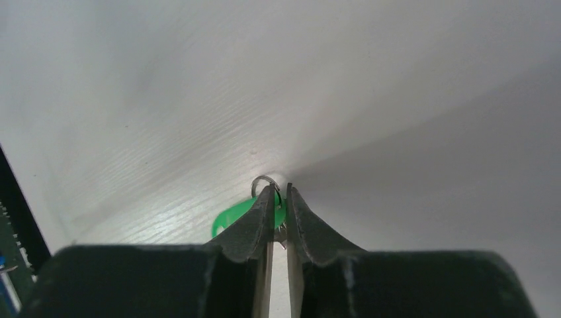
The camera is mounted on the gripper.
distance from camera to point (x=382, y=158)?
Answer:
Roughly 13.6 centimeters from the viewpoint.
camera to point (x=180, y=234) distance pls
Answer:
Somewhere near 19.2 centimeters.
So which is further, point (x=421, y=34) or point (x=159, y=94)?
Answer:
Point (x=159, y=94) is further.
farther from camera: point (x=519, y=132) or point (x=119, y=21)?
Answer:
Point (x=119, y=21).
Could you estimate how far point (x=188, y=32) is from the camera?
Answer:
Looks like 16.6 centimeters.
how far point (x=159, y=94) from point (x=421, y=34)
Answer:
Around 15.1 centimeters, point to point.
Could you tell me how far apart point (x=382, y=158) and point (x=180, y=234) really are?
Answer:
approx 13.9 centimeters
